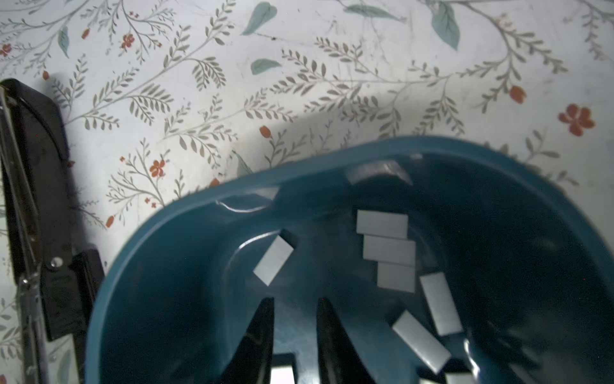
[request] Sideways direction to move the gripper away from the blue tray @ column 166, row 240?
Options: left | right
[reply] right
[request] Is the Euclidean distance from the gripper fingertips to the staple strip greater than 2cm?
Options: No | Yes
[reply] Yes
